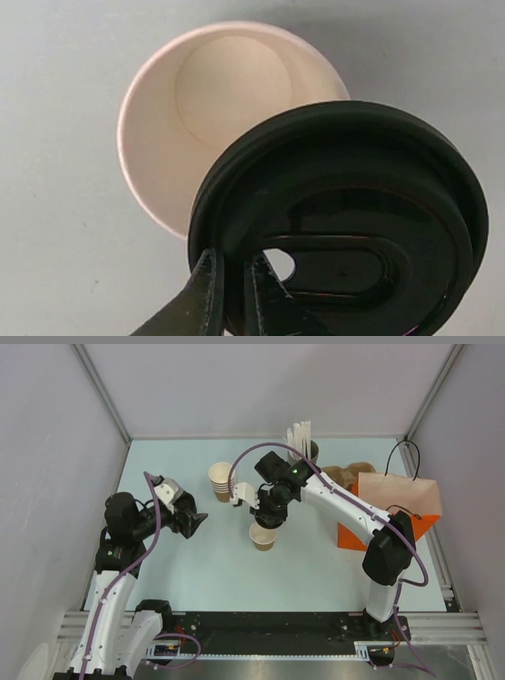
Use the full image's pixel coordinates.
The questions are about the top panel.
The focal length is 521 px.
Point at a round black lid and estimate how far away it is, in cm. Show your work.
Location: (340, 224)
Opposite edges: (224, 153), (474, 277)
Size in the image = sqrt((474 - 224)^2 + (277 - 153)^2) = 279 px
True size ≈ 7.9 cm
Distance from the camera = focal length * true size / size in the image = 521 * 7.9 / 279 = 14.8 cm
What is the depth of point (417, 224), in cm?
13.9
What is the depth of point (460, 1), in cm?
25.9
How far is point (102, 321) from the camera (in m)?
0.33
